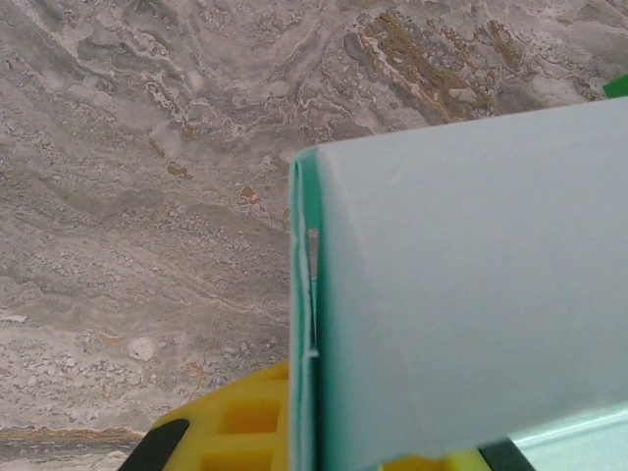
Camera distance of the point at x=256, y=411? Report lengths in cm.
7.1 cm.

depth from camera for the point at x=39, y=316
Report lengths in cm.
16.4 cm.

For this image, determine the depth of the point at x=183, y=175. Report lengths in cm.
18.0 cm.

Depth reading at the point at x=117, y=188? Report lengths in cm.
17.4 cm.

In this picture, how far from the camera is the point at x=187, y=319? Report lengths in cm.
17.6 cm.

